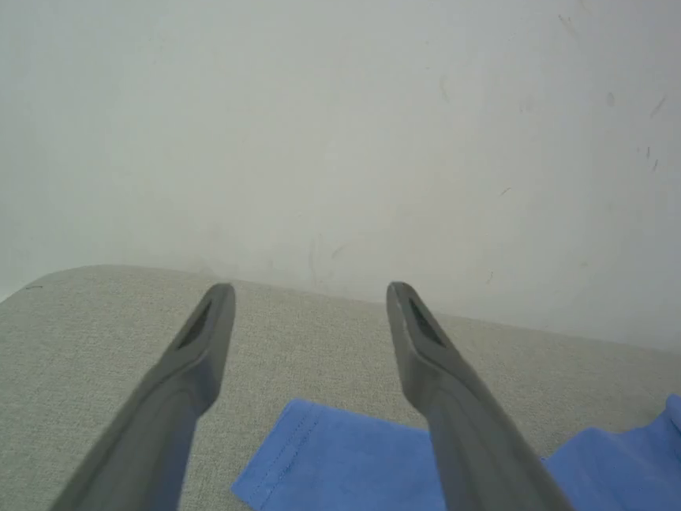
Input: depth of the spot at pixel <323, 456>
A: 14.5 inches
B: 9.2 inches
C: 5.9 inches
Output: B
Input: What depth does the camera see the spot at pixel <487, 99> at?
A: 9.9 inches
B: 5.3 inches
C: 18.4 inches
D: 34.3 inches
Output: C
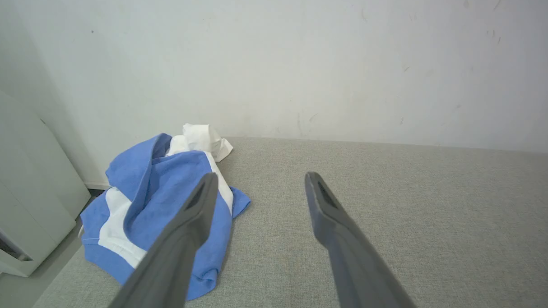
Input: depth of the spot at pixel <239, 285>
A: 8.6 inches
B: 4.5 inches
C: 16.2 inches
Output: A
Input: What depth does the camera see the spot at pixel <360, 192> at?
A: 6.1 inches
B: 3.0 inches
C: 12.4 inches
D: 24.9 inches
Output: C
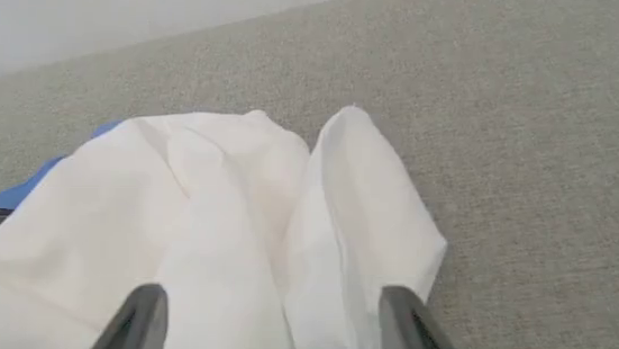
Input: depth of the spot at pixel <546, 203>
A: 2.2 inches
B: 4.3 inches
C: 8.5 inches
Output: C
Input: What depth does the camera see the spot at pixel <331, 332> at?
A: 5.3 inches
B: 3.6 inches
C: 7.8 inches
Output: A
